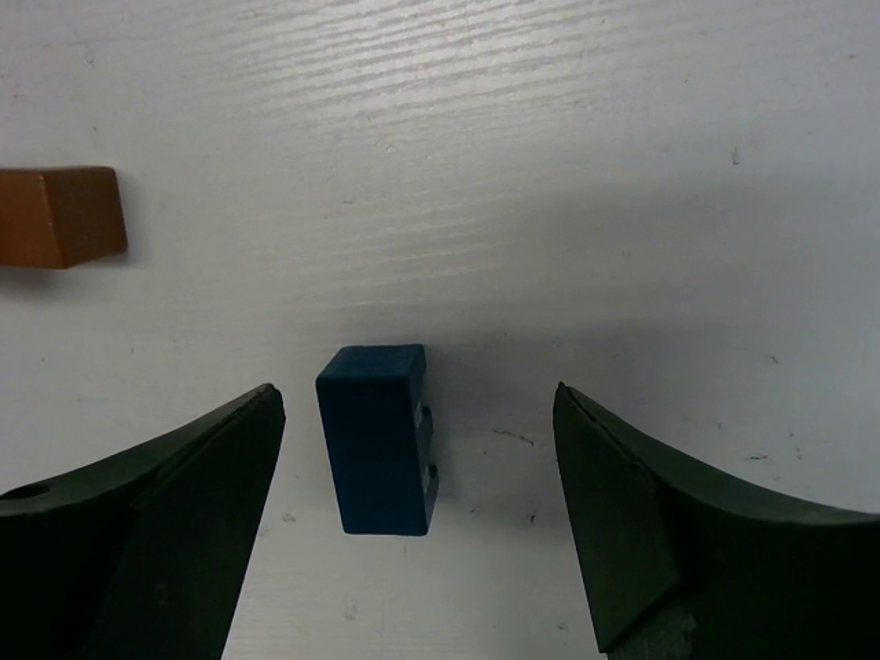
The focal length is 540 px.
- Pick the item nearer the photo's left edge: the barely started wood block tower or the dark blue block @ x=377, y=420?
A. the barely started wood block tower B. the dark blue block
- A
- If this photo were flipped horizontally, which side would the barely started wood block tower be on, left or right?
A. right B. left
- A
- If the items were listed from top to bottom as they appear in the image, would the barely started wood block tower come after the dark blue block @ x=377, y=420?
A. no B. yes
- A
